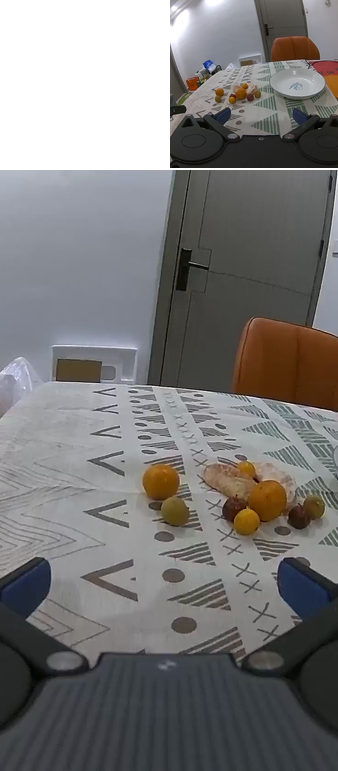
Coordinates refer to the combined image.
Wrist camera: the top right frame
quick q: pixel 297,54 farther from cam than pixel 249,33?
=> no
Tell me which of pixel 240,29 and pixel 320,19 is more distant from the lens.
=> Pixel 240,29.
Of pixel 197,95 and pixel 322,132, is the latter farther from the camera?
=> no
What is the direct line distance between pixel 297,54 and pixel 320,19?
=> 74.8 centimeters
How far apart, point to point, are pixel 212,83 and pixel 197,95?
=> Approximately 13.1 centimeters.
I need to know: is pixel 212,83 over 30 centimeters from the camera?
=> yes
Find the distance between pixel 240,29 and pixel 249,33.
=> The distance is about 20.2 centimeters.
